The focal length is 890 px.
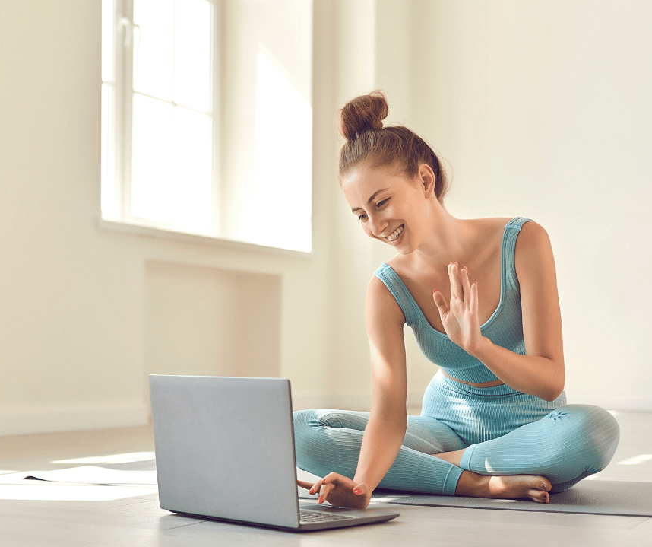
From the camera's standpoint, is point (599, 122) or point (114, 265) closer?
point (114, 265)

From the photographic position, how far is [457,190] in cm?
551

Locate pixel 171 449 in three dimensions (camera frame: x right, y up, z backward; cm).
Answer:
(-25, -28, -141)

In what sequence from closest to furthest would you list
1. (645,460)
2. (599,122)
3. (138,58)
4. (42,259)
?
(645,460) < (42,259) < (138,58) < (599,122)

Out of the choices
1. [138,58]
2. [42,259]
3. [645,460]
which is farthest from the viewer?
[138,58]

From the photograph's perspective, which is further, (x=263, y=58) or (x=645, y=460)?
(x=263, y=58)

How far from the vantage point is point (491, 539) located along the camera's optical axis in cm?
127

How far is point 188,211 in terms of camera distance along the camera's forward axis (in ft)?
15.5

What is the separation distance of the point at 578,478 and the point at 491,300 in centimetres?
37

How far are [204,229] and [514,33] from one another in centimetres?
225

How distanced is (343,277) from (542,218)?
1234mm

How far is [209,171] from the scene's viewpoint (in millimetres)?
4912

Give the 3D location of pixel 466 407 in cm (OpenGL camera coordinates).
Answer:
(29, -28, -186)

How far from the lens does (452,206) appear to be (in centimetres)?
551

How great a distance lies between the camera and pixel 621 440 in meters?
3.14

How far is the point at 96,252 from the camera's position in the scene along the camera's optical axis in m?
3.75

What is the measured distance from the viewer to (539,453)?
1.62m

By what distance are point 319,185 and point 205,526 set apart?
13.2 ft

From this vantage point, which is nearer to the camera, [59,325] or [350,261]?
[59,325]

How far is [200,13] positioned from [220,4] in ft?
0.66

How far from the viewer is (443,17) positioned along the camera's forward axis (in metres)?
5.59

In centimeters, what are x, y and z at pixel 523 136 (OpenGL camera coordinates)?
(119, 82, -534)

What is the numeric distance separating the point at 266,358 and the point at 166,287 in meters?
0.77
